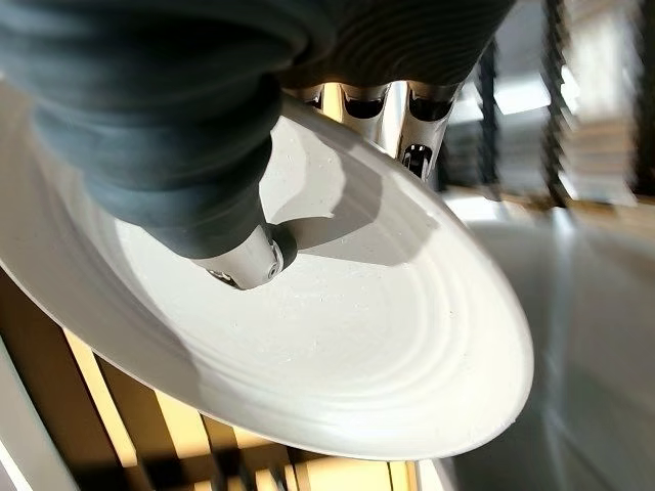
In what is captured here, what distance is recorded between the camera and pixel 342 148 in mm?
82

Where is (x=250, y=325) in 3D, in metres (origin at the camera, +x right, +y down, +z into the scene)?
(-0.035, 0.037, 0.183)

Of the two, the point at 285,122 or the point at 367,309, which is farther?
the point at 367,309

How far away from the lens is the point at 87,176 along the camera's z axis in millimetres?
61

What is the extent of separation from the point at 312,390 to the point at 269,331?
0.166 ft

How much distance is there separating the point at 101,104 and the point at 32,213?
0.14 metres

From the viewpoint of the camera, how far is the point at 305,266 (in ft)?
0.48

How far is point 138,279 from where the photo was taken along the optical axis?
0.17m

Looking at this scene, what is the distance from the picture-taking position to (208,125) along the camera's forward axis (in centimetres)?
5.4

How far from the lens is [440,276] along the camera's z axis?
126mm

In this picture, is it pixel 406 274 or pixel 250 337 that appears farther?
pixel 250 337

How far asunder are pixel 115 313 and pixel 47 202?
2.53 inches

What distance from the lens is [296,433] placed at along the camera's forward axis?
0.647 ft

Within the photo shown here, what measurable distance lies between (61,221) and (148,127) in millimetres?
131

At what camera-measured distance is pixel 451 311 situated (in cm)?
13.4

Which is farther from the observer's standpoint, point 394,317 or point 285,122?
point 394,317

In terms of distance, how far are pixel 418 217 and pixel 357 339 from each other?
80mm

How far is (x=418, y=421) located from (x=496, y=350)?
60mm

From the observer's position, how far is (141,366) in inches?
7.21

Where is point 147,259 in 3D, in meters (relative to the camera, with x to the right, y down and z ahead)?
(-0.084, -0.001, 0.167)

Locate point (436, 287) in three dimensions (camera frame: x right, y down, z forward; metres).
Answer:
(0.050, 0.011, 0.130)
